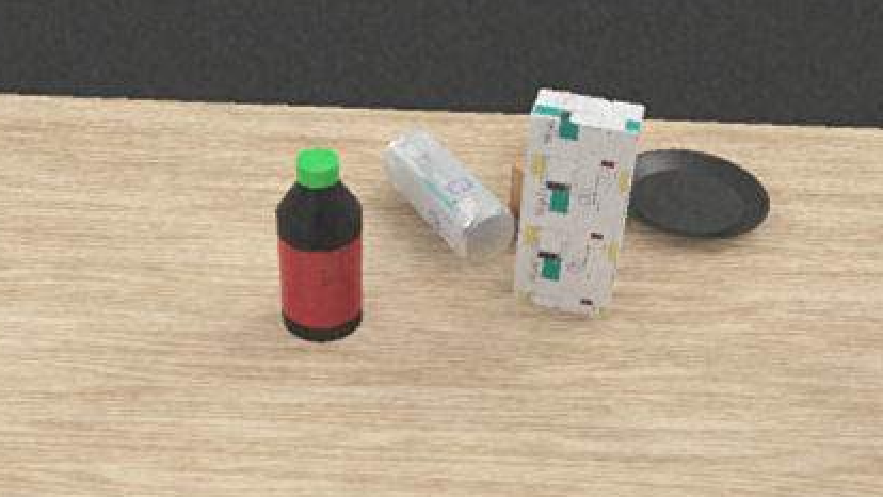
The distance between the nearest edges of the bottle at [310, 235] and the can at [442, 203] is 3.4 in.
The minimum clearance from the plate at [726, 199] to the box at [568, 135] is 3.0 in.
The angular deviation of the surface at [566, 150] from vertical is 0 deg.
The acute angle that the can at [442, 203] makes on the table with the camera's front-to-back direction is 32 deg.
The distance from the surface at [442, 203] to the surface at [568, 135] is 6.2 in.
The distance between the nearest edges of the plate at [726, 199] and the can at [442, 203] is 4.2 in.
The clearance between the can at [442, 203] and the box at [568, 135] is 0.7 in.
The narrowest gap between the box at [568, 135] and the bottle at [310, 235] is 4.5 in.
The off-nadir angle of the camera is 52 deg.
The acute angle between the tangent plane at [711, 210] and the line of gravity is 90 deg.
